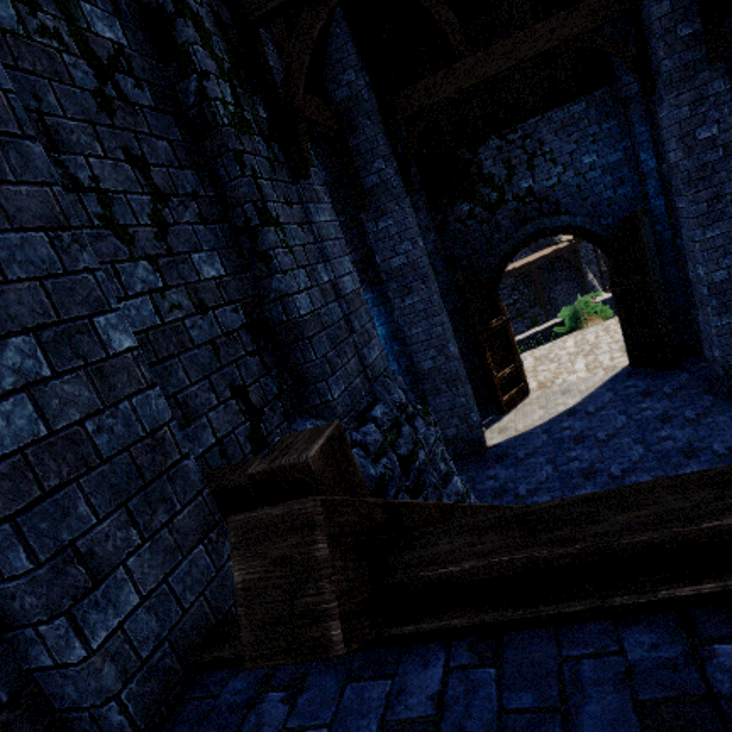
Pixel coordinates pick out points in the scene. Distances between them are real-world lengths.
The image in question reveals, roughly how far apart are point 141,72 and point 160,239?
1281mm

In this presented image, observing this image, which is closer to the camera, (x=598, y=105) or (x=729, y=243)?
(x=729, y=243)

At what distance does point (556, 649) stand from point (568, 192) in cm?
1244

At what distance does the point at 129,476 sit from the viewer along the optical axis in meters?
2.26

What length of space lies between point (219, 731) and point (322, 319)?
3442 mm

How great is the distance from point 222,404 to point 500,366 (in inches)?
407

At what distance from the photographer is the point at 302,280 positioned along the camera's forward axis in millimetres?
4660

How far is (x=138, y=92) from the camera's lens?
149 inches

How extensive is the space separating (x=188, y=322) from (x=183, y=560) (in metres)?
1.62

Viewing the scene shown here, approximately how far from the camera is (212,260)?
13.1ft

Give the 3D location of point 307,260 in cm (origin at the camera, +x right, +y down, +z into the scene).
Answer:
(-51, -90, 491)

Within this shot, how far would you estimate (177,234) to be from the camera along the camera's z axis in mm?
3685

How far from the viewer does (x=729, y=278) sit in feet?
30.1

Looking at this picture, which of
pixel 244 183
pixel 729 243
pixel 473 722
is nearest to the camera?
pixel 473 722

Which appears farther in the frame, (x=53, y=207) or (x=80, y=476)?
(x=53, y=207)

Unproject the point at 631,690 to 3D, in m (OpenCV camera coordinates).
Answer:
(0.74, 0.91, 1.41)

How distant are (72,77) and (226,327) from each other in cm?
162

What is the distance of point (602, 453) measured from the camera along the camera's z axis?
9.25 m

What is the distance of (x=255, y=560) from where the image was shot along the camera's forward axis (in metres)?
1.81

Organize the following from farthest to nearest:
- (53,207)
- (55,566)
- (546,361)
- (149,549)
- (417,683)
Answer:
(546,361) → (53,207) → (149,549) → (55,566) → (417,683)

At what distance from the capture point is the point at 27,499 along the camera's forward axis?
183 centimetres

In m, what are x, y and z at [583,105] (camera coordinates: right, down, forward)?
(4.63, -5.42, 12.02)

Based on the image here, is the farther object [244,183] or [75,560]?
[244,183]
